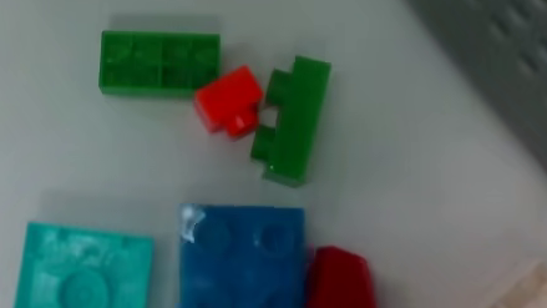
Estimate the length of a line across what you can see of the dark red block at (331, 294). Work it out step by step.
Physical size ~ 1.6 cm
Opposite edges: (308, 294), (374, 294)
Apparent size = 374 - 308 = 66 px
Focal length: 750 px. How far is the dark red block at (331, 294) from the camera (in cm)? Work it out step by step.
Depth = focal length * physical size / apparent size = 750 * 1.6 / 66 = 18.2 cm
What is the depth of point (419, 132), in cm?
20.4
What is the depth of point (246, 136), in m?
0.204
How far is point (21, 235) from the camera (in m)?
0.198
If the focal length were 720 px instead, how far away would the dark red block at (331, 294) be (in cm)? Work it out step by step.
Depth = focal length * physical size / apparent size = 720 * 1.6 / 66 = 17.5 cm
